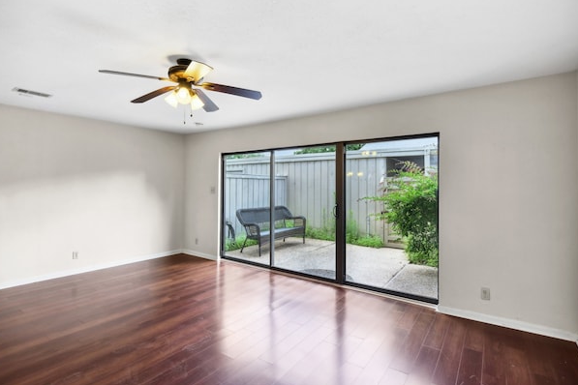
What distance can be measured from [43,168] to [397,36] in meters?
4.71

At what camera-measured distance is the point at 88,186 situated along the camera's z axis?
4.58 metres

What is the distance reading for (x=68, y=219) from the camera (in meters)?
4.37

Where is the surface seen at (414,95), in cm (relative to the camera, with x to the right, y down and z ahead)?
(141, -109, 340)

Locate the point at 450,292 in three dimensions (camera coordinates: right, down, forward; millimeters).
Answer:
(1711, 1060, 3265)

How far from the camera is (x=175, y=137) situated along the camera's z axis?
5781 mm

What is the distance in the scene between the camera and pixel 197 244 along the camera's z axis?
18.9ft

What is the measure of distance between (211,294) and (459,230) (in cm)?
291

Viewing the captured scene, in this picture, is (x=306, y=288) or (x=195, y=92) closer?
(x=195, y=92)

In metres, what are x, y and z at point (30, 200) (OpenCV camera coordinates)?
(-3.52, 0.11, 4.01)

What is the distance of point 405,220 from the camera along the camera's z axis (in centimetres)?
379

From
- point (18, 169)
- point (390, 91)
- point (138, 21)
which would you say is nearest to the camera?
point (138, 21)

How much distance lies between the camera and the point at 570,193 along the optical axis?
2.75 m

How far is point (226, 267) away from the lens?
195 inches

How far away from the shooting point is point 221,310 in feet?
10.5

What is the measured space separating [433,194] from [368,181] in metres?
0.79

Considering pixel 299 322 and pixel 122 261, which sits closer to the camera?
pixel 299 322

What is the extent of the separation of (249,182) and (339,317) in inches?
113

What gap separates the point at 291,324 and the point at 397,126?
2.52 m

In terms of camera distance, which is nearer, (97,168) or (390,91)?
(390,91)

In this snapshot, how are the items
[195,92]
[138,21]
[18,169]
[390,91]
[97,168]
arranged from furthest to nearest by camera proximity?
1. [97,168]
2. [18,169]
3. [390,91]
4. [195,92]
5. [138,21]

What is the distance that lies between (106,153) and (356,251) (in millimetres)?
4168

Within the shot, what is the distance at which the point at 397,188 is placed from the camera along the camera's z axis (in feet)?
12.5
